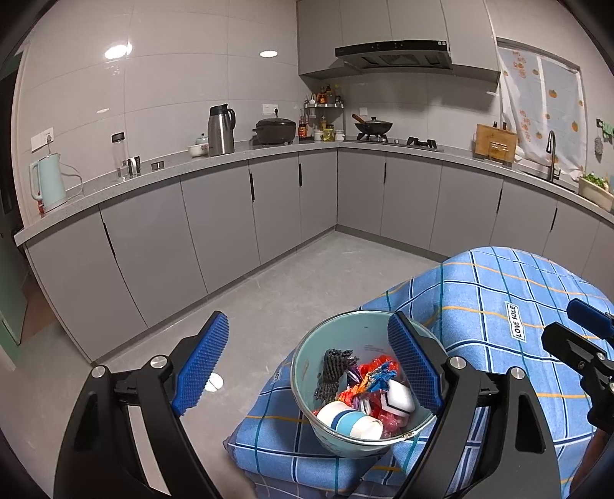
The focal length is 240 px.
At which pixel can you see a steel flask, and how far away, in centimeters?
(221, 130), 99.1 centimeters

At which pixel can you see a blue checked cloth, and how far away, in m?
(479, 307), 0.321 m

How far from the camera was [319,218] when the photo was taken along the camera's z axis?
1.819 metres

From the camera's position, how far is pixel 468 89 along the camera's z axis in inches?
48.92

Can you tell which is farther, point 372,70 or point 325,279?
point 372,70

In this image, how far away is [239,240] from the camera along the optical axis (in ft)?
4.207

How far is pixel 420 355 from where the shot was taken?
81 millimetres

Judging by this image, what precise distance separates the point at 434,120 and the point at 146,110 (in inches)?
85.16

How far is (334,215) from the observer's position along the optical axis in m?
1.963

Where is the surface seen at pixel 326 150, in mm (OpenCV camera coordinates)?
(141, -752, 1630)

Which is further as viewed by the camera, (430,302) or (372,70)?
(372,70)

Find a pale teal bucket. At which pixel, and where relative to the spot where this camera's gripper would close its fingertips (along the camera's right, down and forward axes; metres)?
[307,368], offset (0.000, 0.145, 0.207)

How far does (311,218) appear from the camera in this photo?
173.2 cm

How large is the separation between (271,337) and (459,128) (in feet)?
6.747

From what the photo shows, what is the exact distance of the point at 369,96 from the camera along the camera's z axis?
183.6 cm

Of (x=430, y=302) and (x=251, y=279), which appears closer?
(x=430, y=302)

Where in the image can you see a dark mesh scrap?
(334, 364)

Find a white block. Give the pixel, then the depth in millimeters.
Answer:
[399,397], 304 millimeters

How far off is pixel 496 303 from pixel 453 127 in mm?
1847

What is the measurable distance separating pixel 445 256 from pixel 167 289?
5.728 feet

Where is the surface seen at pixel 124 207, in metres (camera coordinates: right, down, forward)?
(-0.732, -0.182, 0.728)

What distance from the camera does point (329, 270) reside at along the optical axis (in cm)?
155.3

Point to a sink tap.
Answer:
(553, 153)
